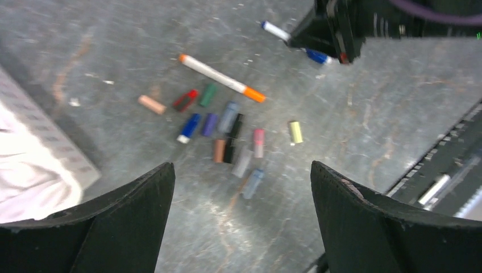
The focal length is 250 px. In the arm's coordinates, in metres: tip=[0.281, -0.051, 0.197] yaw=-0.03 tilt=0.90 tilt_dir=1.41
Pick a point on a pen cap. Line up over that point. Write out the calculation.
Pen cap: at (245, 156)
Where the gripper would land: (221, 152)
Gap right in the picture ~ 0.034 m
Gap up in the picture ~ -0.006 m
Picture right, in the arm's axes = (cos(yaw), sin(yaw)) = (cos(-0.03), sin(-0.03)) = (1.000, -0.030)
Picture up, in the arm's axes = (-sin(yaw), cos(yaw)) = (0.030, 1.000)
Move = gap right * picture right + gap up * picture up = 0.034 * (1.000, -0.030) + (-0.006) * (0.030, 1.000) = (0.034, -0.007) m
Goal = tip + move = (0.281, -0.051) + (0.034, -0.007) = (0.315, -0.058) m
Length of the move = sqrt(0.034**2 + (-0.007)**2) = 0.035 m
Lined up before the move (within 0.02 m)? 0.035 >= 0.02, so no
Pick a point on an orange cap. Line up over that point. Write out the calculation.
Orange cap: at (250, 92)
Where the gripper would land: (221, 152)
Gap right in the picture ~ 0.041 m
Gap up in the picture ~ 0.081 m
Picture right, in the arm's axes = (cos(yaw), sin(yaw)) = (cos(-0.03), sin(-0.03)) = (1.000, -0.030)
Picture up, in the arm's axes = (-sin(yaw), cos(yaw)) = (0.030, 1.000)
Move = gap right * picture right + gap up * picture up = 0.041 * (1.000, -0.030) + 0.081 * (0.030, 1.000) = (0.043, 0.080) m
Goal = tip + move = (0.281, -0.051) + (0.043, 0.080) = (0.324, 0.029) m
Length of the move = sqrt(0.043**2 + 0.080**2) = 0.091 m
Lined up before the move (within 0.02 m)? 0.091 >= 0.02, so no
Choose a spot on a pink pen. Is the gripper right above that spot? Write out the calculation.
Pink pen: at (258, 136)
Where the gripper would land: (221, 152)
Gap right in the picture ~ 0.051 m
Gap up in the picture ~ 0.021 m
Picture right, in the arm's axes = (cos(yaw), sin(yaw)) = (cos(-0.03), sin(-0.03)) = (1.000, -0.030)
Picture up, in the arm's axes = (-sin(yaw), cos(yaw)) = (0.030, 1.000)
Move = gap right * picture right + gap up * picture up = 0.051 * (1.000, -0.030) + 0.021 * (0.030, 1.000) = (0.052, 0.019) m
Goal = tip + move = (0.281, -0.051) + (0.052, 0.019) = (0.333, -0.032) m
Length of the move = sqrt(0.052**2 + 0.019**2) = 0.055 m
Lined up (within 0.02 m)? 0.055 >= 0.02, so no
